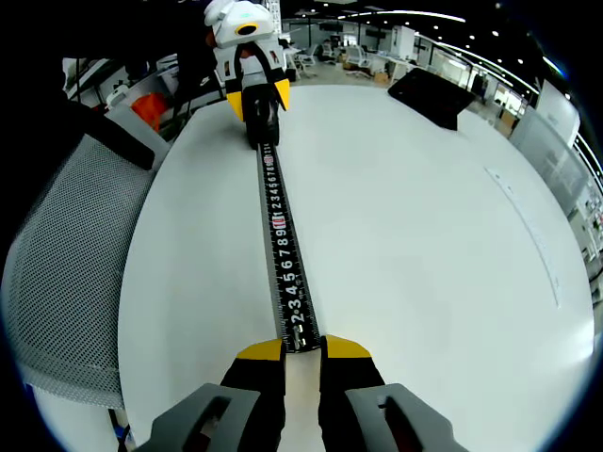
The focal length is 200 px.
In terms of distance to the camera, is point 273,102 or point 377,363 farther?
point 273,102

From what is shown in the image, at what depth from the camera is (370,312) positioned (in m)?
0.134

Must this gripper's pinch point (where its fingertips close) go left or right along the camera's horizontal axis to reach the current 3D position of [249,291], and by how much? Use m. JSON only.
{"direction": "left", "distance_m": 0.046}

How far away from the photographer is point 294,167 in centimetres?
22.5

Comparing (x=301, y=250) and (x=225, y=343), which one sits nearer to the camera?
(x=225, y=343)

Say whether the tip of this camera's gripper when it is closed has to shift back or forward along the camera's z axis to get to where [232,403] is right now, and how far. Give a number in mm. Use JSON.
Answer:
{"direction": "back", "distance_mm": 81}

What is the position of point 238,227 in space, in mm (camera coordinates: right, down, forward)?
(-61, -12, 181)

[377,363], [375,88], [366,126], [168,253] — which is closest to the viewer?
[377,363]

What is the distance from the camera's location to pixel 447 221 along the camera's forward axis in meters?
0.175

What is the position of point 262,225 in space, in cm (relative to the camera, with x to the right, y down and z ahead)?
(-3.8, -1.3, 18.0)

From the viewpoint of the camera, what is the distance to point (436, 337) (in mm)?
118

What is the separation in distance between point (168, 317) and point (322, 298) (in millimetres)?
132

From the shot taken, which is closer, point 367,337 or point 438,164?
point 367,337

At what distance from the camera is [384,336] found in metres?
0.124

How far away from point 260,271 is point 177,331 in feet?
0.294

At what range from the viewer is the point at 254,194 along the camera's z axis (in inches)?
8.00

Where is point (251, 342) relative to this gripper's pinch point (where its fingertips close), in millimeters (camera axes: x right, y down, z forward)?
(-42, 11, 0)

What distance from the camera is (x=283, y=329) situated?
118mm

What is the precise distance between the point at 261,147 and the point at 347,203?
141 millimetres

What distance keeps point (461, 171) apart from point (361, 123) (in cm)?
18.3

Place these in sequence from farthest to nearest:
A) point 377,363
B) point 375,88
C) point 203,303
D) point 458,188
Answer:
1. point 375,88
2. point 458,188
3. point 203,303
4. point 377,363

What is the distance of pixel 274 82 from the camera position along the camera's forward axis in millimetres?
212

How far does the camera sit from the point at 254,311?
13.8cm

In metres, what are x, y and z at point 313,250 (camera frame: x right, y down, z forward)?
(0.008, 0.009, 0.164)

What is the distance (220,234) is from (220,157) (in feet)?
0.461

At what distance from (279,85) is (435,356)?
0.350 meters

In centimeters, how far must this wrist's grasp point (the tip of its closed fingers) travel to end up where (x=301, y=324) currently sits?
1.2
